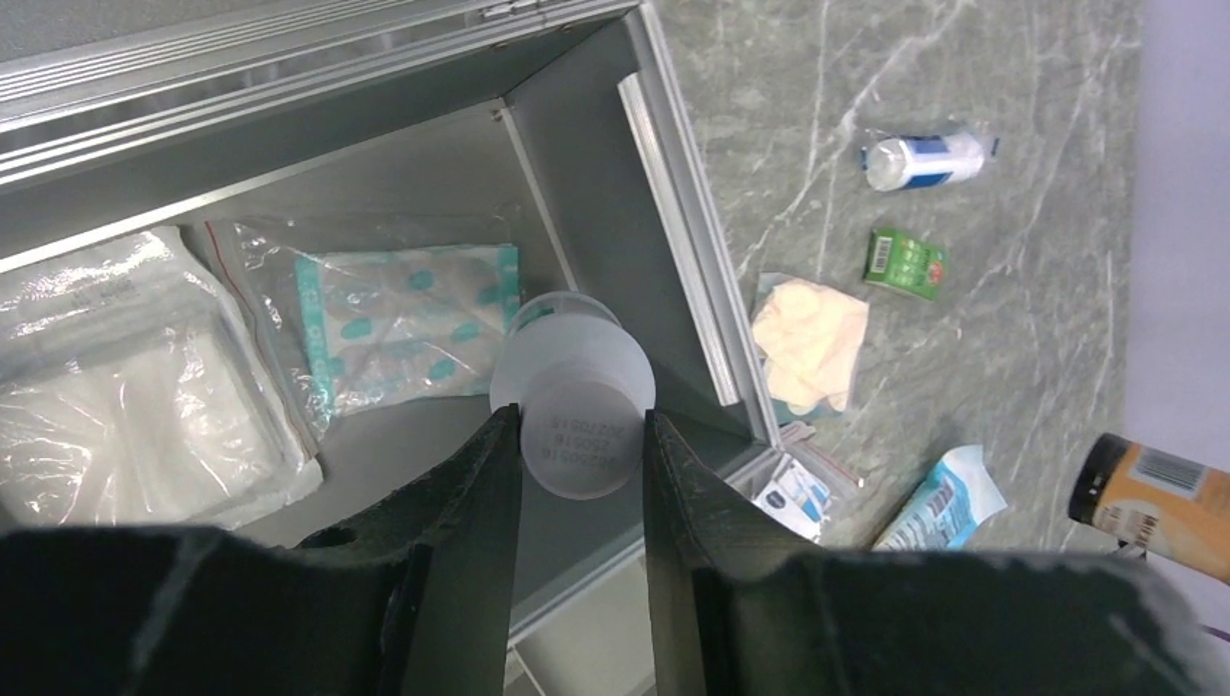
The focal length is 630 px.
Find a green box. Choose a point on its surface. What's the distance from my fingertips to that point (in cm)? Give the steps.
Where the fingertips would meet: at (587, 425), depth: about 14.9 cm
Green box: at (907, 261), depth: about 39.2 cm
Forward = object depth - fingertip depth = 39.2 - 14.9 = 24.3 cm
Right of the fingertips: about 19.1 cm
Down from the fingertips: about -7.4 cm
Distance = sqrt(forward^2 + right^2 + down^2) = sqrt(24.3^2 + 19.1^2 + (-7.4)^2) = 31.8 cm
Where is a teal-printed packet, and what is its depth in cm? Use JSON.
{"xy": [955, 500], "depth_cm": 44.8}
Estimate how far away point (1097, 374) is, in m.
0.57
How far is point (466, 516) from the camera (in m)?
0.08
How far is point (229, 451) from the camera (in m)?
0.23
